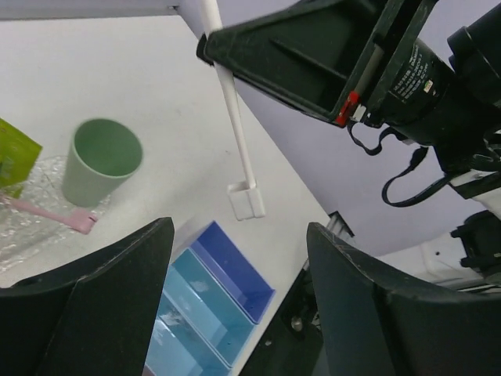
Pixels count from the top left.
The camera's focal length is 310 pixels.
Query: How much lateral travel brings the tool tip in line with the pink toothbrush?
Result: The side-to-side move that centers the gripper on the pink toothbrush is 173 millimeters left.
Query: Tell me if the green cup is further right than the fingers.
Result: no
